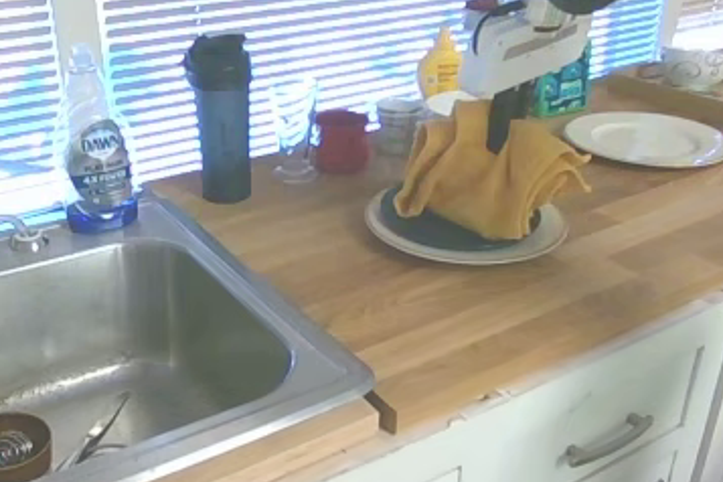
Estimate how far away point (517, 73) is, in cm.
88.6
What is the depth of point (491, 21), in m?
0.83
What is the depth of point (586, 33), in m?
0.94
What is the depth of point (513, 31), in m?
0.84
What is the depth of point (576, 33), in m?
0.93
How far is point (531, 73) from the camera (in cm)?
90.6
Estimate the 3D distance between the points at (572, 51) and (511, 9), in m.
0.15
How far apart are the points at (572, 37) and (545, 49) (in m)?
0.05
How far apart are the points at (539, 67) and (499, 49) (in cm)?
9.9
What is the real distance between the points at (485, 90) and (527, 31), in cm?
7.6
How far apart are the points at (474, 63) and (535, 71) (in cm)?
10.3
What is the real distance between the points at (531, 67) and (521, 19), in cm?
6.6
